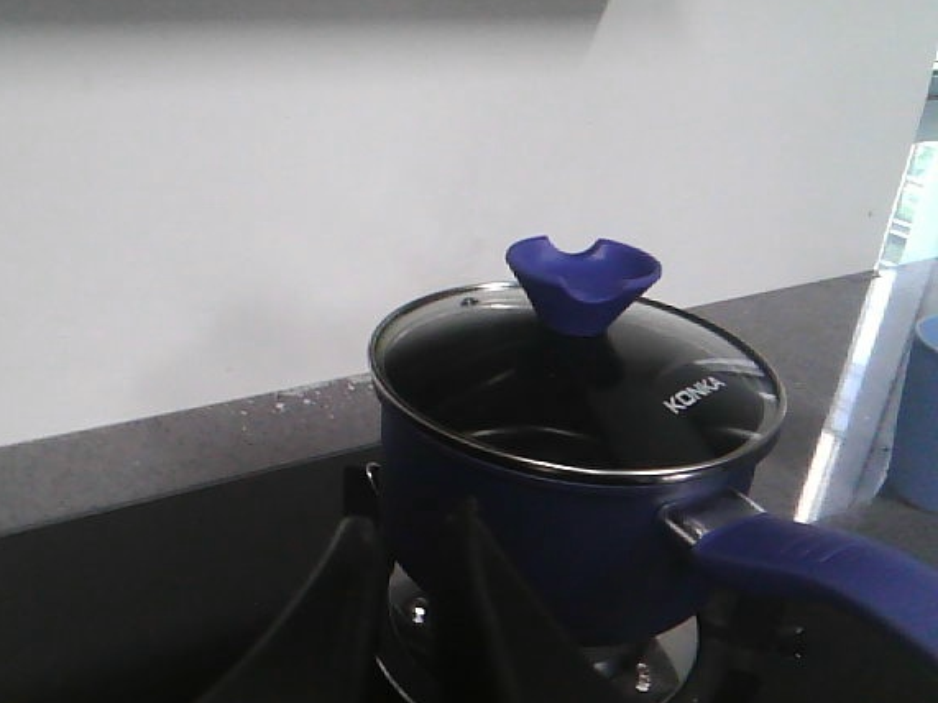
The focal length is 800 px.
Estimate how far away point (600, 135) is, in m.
0.639
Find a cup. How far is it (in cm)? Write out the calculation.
Location: (914, 454)
Endpoints: (912, 342), (912, 503)
Size in pixels = 503 − 342 = 161 px
Physical size ≈ 9.8 cm
Distance from the camera = focal length × physical size ÷ size in pixels = 800 × 9.8 ÷ 161 = 48.7 cm
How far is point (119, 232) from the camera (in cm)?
49.7
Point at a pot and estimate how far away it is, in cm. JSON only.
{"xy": [579, 457], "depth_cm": 27.3}
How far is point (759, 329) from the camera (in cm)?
70.0
